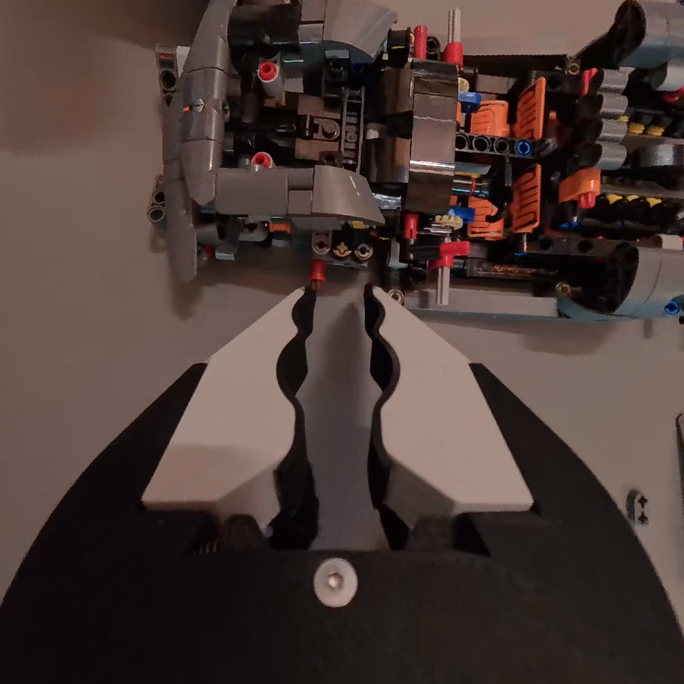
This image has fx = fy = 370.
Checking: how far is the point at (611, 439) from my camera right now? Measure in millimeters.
177mm.
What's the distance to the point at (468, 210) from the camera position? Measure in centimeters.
14.5cm.
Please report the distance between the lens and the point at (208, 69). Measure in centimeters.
11.9cm.
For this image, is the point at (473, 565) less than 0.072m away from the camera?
Yes.
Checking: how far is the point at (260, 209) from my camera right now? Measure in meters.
0.121m.
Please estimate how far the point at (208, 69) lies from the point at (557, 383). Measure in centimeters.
19.0cm.
